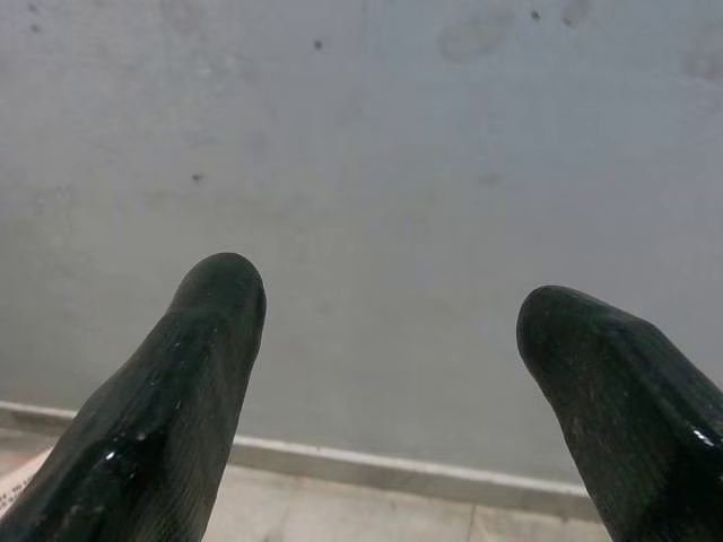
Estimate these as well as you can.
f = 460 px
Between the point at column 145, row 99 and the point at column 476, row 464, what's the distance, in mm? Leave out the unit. 786
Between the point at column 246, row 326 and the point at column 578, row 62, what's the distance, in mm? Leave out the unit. 531
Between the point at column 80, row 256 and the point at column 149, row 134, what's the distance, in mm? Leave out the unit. 291
